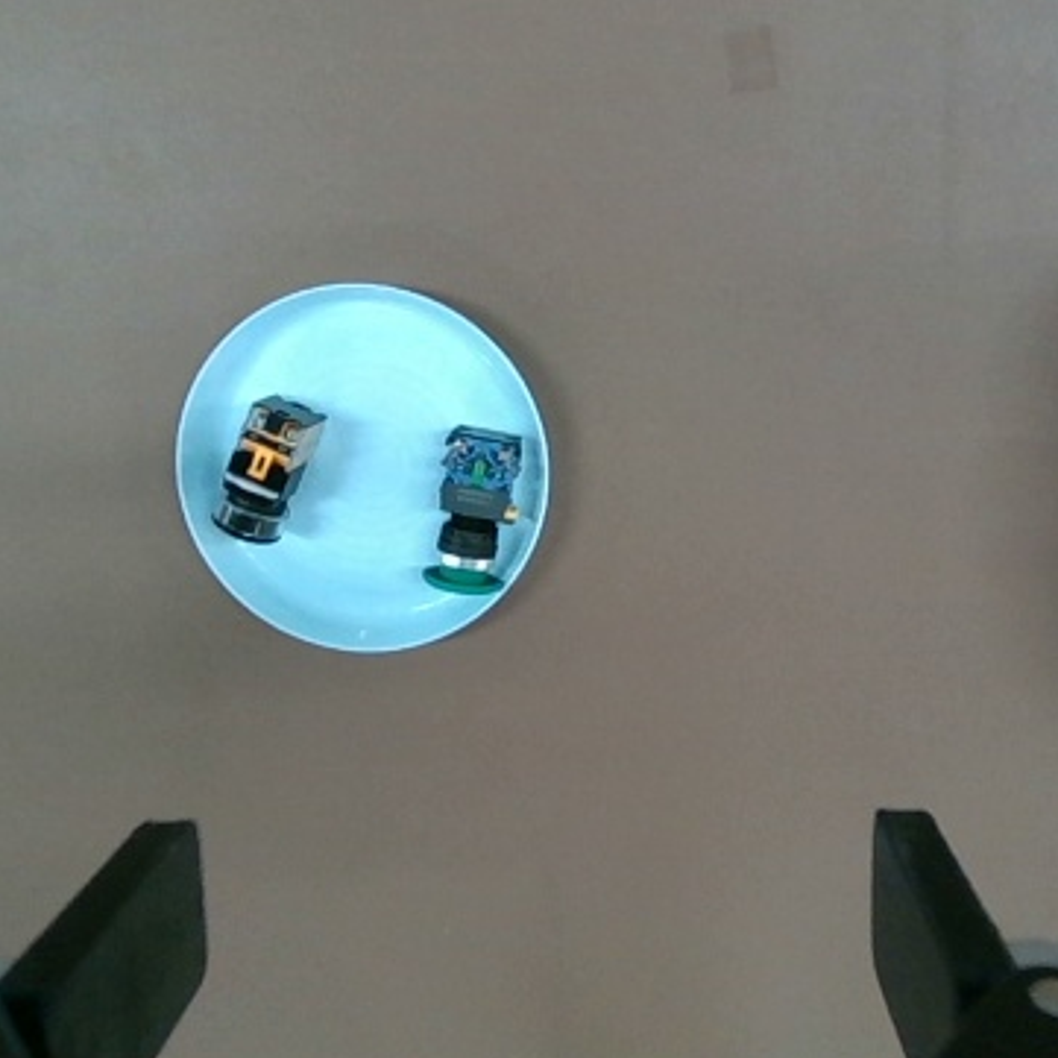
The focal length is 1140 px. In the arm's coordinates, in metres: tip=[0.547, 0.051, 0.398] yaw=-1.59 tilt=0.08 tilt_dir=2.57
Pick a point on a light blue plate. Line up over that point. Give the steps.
Light blue plate: at (382, 359)
Where the gripper would land: (630, 404)
Offset right in the image ≈ -0.124 m
Offset up in the image ≈ 0.026 m
Image right, in the arm's axes = (cos(yaw), sin(yaw)) = (cos(-1.59), sin(-1.59)) = (-0.019, -1.000)
Image up, in the arm's axes = (-sin(yaw), cos(yaw)) = (1.000, -0.019)
Move = offset right × image right + offset up × image up = -0.124 × (-0.019, -1.000) + 0.026 × (1.000, -0.019) = (0.028, 0.124) m
New position = tip + move = (0.547, 0.051) + (0.028, 0.124) = (0.575, 0.175) m
Length of the move = √(0.028² + 0.124²) = 0.127 m
Lined up before moving (within 0.02 m)? 0.127 ≥ 0.02, so no
